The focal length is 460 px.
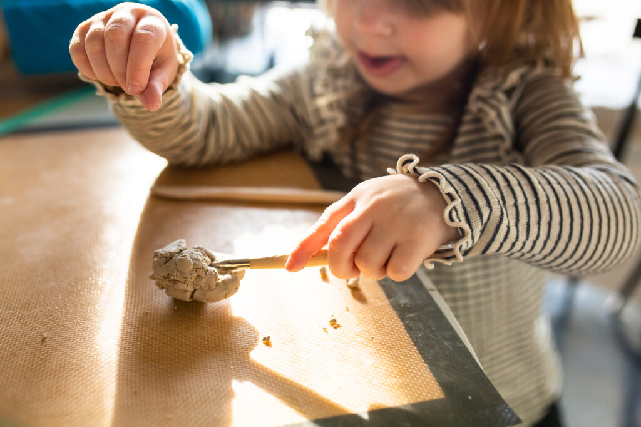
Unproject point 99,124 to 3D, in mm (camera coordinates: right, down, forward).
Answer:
(-362, -146, 758)

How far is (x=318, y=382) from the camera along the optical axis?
0.31 meters

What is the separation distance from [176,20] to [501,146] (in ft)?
1.36

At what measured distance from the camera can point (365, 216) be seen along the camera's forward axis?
1.11 ft

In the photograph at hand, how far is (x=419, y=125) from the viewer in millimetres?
660

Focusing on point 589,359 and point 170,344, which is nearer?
point 170,344

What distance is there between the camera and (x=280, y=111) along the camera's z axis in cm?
71

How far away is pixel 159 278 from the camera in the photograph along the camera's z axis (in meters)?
0.37

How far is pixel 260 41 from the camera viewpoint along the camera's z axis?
1229 mm

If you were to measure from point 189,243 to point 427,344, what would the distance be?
24cm

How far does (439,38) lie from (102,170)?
1.51 feet

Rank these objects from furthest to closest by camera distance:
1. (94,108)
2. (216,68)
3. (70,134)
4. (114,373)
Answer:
(216,68)
(94,108)
(70,134)
(114,373)

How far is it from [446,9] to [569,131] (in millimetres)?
203

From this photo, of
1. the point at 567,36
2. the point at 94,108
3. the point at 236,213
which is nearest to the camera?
the point at 236,213

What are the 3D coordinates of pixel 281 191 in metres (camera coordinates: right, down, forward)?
(-0.05, -0.03, 0.55)

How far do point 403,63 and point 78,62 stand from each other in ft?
1.25

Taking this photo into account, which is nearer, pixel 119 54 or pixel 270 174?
pixel 119 54

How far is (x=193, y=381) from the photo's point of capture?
30 cm

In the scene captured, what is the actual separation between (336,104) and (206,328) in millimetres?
430

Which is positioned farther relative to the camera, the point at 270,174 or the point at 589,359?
the point at 589,359

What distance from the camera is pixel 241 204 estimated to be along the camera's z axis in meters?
0.53

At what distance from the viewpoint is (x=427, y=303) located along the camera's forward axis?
386 mm

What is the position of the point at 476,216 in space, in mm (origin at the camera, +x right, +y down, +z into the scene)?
(122, 2, 361)
